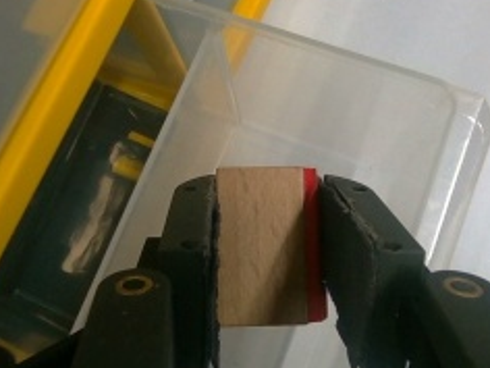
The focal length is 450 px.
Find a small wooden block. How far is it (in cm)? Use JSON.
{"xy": [268, 290], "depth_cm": 8.5}
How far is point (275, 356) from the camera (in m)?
0.20
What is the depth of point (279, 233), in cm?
8.6
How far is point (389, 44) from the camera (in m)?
0.23
